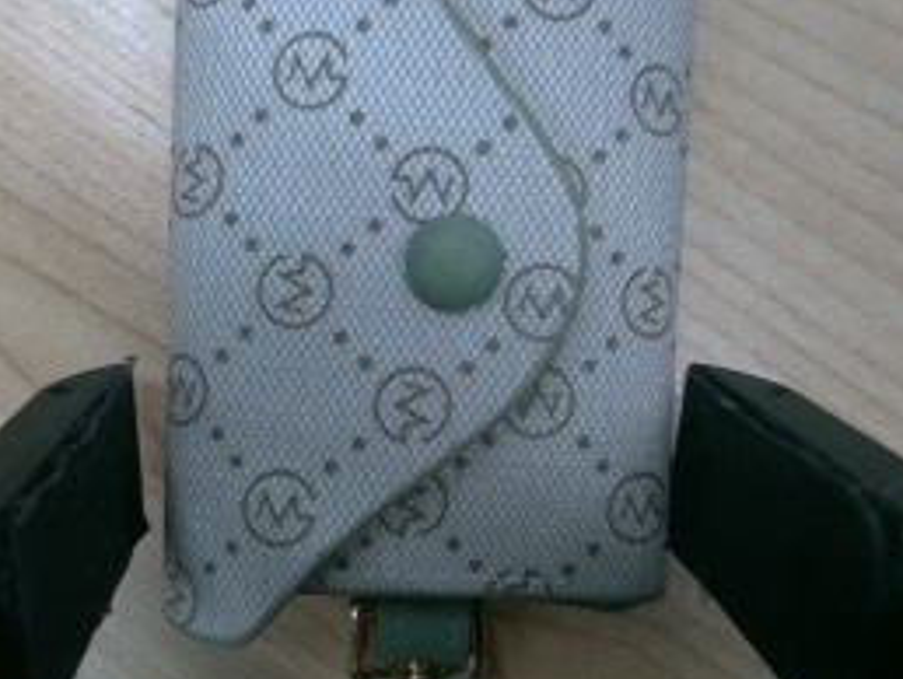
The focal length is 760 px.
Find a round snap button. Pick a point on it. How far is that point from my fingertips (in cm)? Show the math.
Where the fingertips would meet: pixel (402, 404), depth: about 11.2 cm
Round snap button: pixel (425, 271), depth: about 8.2 cm
Forward = object depth - fingertip depth = 8.2 - 11.2 = -3.0 cm
Right of the fingertips: about 0.0 cm
Down from the fingertips: about -1.6 cm
Distance = sqrt(forward^2 + right^2 + down^2) = sqrt((-3.0)^2 + 0.0^2 + (-1.6)^2) = 3.4 cm
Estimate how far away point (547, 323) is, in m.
0.08
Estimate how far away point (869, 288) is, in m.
0.11
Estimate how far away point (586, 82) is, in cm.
8.8
